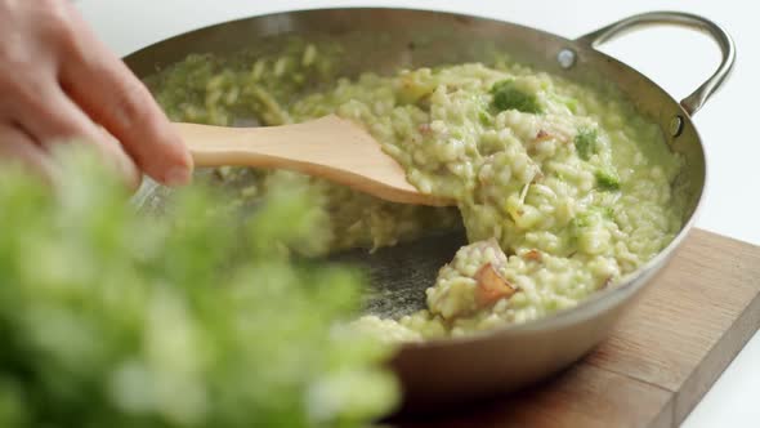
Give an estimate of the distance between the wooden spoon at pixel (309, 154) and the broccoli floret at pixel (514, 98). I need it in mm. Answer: approx 105 millimeters
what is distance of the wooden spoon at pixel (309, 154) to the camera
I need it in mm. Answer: 848 millimeters, roughly.
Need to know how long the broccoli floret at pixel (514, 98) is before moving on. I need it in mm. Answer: Looks like 27 millimeters.
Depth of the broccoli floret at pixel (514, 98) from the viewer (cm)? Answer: I'd say 85 centimeters.
